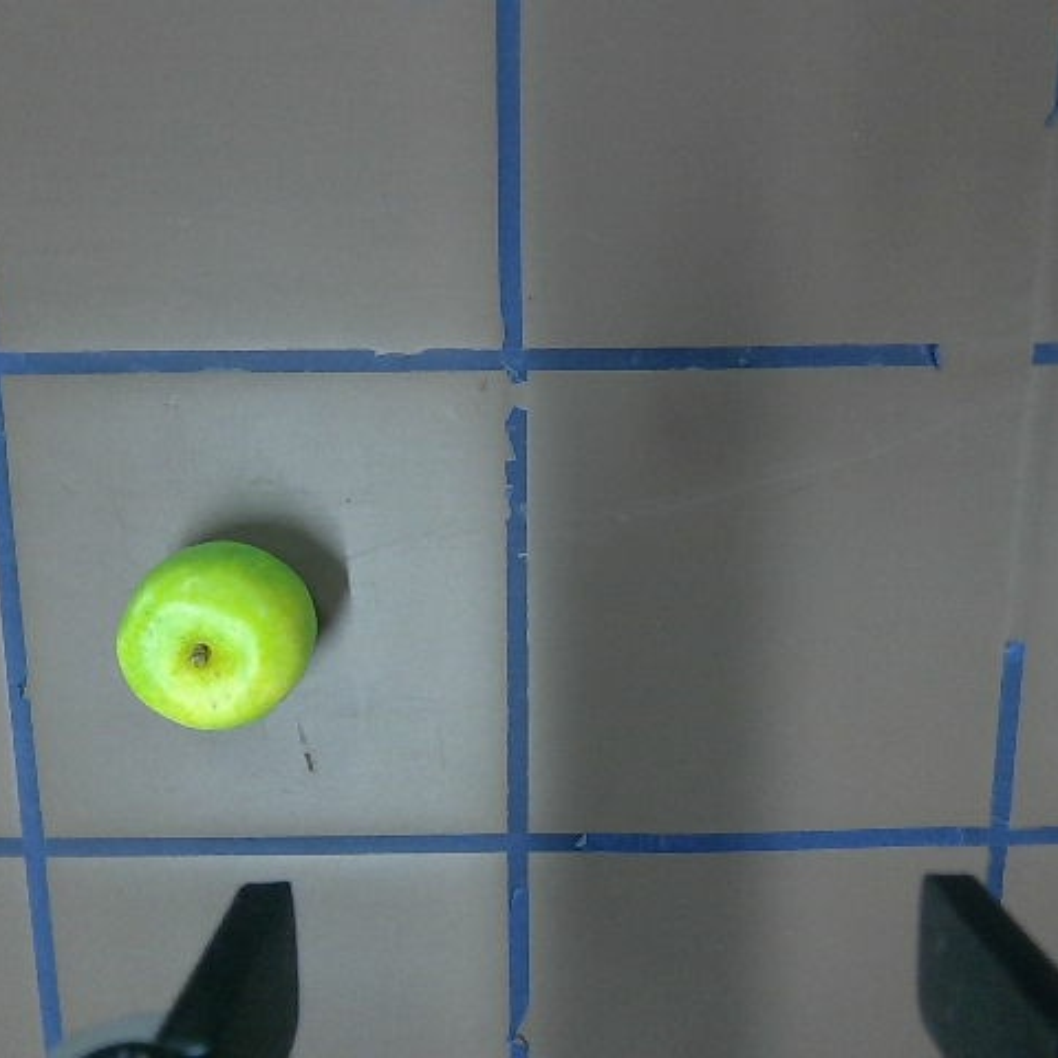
Hey, how wide's the lime-green apple at pixel (214, 644)? [centimetres] Number only.
=> 7.7
